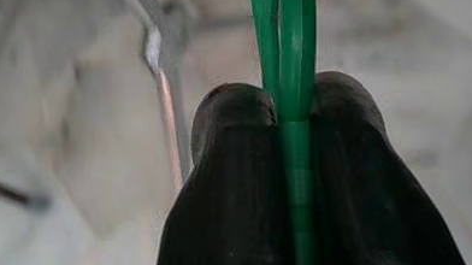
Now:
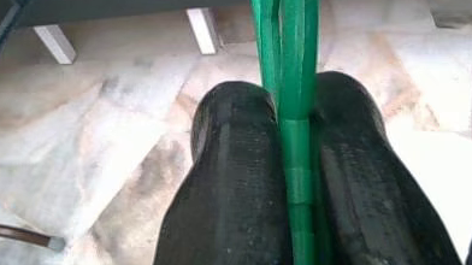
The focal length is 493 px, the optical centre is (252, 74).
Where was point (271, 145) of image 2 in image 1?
on the gripper
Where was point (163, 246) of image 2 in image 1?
on the gripper
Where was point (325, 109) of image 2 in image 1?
on the gripper
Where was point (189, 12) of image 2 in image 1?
out of view
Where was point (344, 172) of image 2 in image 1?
on the gripper
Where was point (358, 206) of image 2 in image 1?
on the gripper
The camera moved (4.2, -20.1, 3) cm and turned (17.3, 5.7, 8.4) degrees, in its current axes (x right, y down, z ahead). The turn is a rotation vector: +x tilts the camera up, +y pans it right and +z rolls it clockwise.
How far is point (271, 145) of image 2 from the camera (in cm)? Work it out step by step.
Match in image 1: it moves with the camera, so can't triangulate
Estimated depth: about 7.3 cm
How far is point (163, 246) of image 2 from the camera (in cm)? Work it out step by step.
Match in image 1: it moves with the camera, so can't triangulate
Estimated depth: about 6.3 cm
